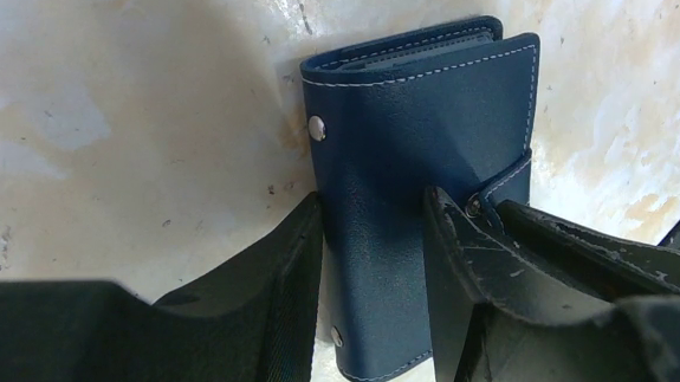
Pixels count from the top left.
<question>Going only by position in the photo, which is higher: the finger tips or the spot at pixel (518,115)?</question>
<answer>the spot at pixel (518,115)</answer>
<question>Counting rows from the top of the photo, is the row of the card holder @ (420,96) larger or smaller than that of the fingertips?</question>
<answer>smaller</answer>
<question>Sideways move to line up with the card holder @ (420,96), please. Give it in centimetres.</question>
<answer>right by 1.2</answer>
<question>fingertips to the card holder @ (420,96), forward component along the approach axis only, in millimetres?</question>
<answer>14</answer>
